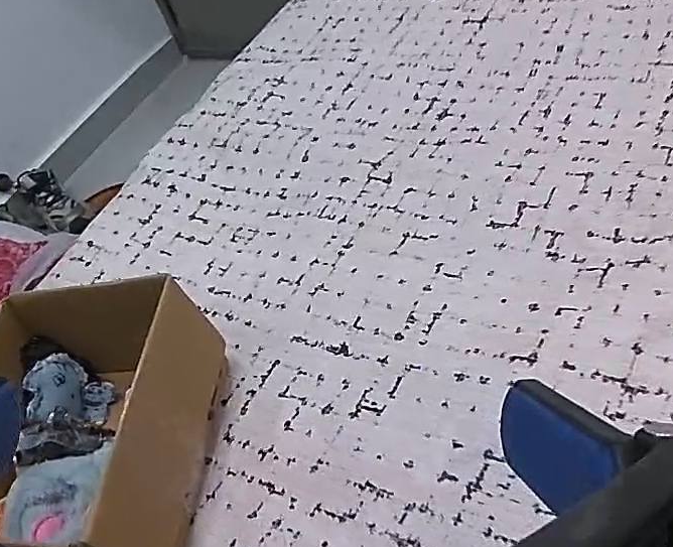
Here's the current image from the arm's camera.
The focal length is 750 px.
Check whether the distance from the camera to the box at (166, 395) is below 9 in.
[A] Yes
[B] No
[B] No

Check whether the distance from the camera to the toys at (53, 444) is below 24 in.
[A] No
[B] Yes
[B] Yes

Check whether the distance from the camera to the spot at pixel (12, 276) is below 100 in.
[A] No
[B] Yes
[B] Yes

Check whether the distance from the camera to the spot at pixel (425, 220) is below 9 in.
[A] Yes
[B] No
[B] No

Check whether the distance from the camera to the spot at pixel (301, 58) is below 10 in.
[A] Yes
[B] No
[B] No

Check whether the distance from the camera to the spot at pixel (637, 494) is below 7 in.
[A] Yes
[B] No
[A] Yes

